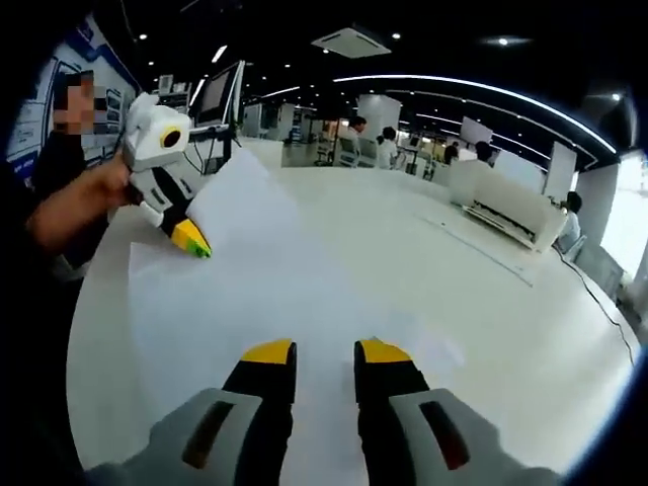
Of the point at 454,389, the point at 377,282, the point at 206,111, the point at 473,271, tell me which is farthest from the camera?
the point at 206,111

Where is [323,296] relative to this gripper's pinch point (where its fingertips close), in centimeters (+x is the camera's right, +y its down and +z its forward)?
(-1.3, -1.2, 5.4)

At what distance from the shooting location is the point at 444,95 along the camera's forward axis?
11.802ft

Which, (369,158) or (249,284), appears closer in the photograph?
(249,284)

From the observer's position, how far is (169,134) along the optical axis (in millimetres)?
150

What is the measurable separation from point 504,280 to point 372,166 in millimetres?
2882

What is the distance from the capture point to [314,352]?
5.15 inches

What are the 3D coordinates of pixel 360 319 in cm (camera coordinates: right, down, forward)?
(2.9, 5.9, 16.3)

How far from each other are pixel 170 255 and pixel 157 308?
83 mm

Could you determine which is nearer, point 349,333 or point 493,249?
point 349,333

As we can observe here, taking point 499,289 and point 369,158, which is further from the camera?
point 369,158

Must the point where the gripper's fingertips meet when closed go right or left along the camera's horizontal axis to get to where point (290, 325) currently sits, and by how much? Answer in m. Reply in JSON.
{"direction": "left", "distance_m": 0.037}

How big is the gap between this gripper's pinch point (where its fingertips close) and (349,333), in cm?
2.5

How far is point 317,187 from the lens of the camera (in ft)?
1.598

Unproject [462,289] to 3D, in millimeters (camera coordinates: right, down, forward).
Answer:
(162, 51, 212)

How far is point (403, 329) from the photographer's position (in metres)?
0.156

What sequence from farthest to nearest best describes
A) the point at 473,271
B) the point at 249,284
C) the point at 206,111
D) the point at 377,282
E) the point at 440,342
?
the point at 206,111 → the point at 473,271 → the point at 377,282 → the point at 249,284 → the point at 440,342

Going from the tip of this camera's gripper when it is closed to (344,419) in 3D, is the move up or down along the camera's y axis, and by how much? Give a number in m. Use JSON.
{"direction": "down", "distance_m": 0.043}

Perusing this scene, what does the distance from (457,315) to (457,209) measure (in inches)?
19.59

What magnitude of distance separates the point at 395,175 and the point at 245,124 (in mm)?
3621

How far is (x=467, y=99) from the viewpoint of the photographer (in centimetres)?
323.7

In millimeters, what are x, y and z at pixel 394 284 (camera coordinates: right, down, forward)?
(71, 39, 209)

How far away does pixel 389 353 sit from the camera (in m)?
0.092

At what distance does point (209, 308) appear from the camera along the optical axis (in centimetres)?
14.8

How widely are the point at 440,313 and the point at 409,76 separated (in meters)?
4.778

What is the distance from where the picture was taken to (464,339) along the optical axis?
0.478ft

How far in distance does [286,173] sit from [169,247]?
0.450 m
